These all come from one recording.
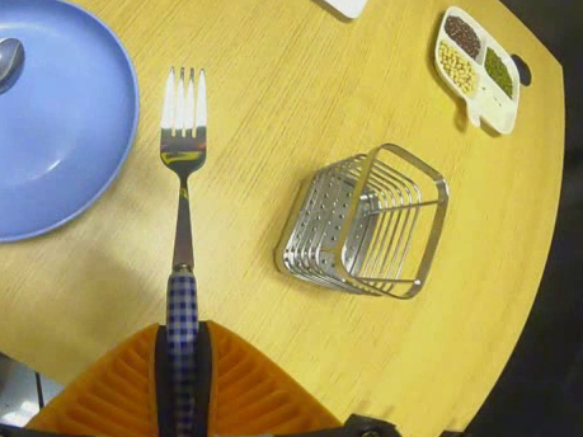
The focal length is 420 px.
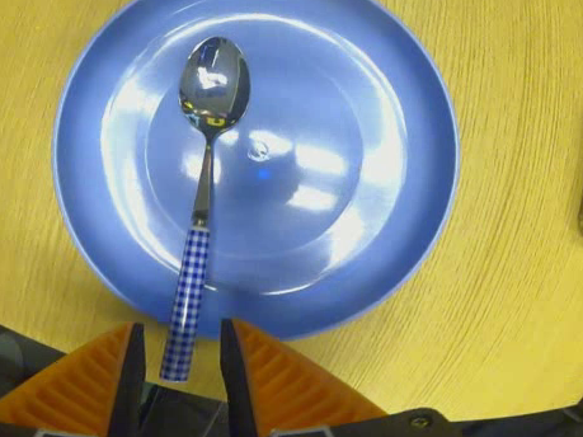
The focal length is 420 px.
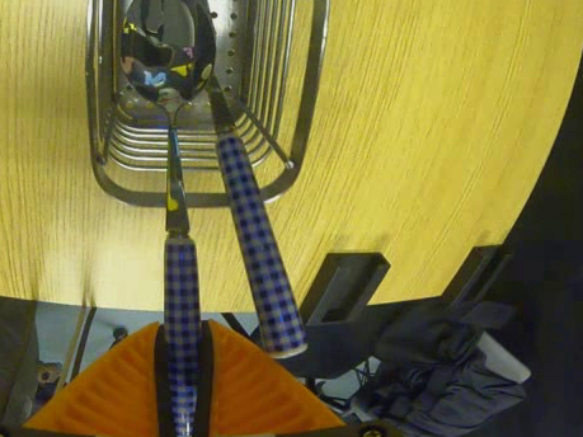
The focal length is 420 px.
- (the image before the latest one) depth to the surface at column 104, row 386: 10 centimeters
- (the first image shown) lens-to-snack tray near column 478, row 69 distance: 47 centimeters
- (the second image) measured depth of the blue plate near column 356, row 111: 22 centimeters
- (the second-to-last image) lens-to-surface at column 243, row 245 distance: 23 centimeters
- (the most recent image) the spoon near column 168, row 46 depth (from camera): 18 centimeters
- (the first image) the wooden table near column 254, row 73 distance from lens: 35 centimeters
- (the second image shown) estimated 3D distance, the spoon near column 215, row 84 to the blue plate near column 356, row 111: 8 centimeters
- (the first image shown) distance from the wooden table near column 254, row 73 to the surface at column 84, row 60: 15 centimeters
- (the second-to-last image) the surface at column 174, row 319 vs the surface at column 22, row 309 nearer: the surface at column 174, row 319
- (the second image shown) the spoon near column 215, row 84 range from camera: 20 centimeters
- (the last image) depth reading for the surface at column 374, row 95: 26 centimeters
